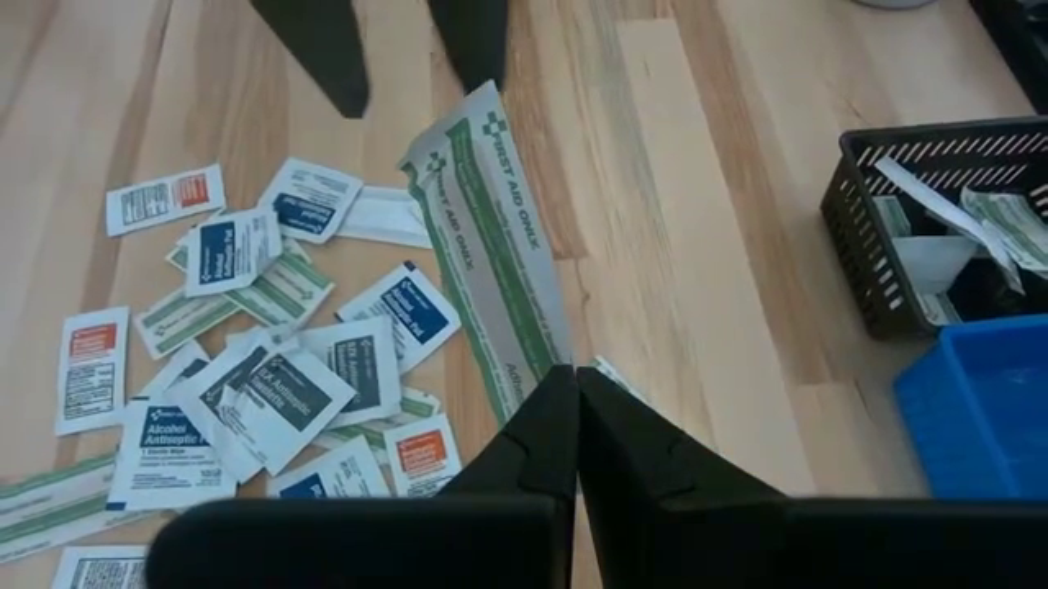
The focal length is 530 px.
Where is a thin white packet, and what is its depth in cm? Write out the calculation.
Position in the image: (92, 360)
Edge pixels: (88, 429), (95, 311)
Apparent size = √((95 - 88)² + (429 - 311)²) = 118 px
Physical size ≈ 6.2 cm
Depth = focal length · physical size / apparent size = 530 · 6.2 / 118 = 27.8 cm
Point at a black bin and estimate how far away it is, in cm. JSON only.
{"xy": [984, 156], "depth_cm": 29.6}
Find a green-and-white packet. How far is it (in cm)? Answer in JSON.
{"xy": [493, 215], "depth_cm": 12.1}
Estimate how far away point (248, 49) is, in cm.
35.4
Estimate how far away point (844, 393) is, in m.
0.28
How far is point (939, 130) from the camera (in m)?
0.28
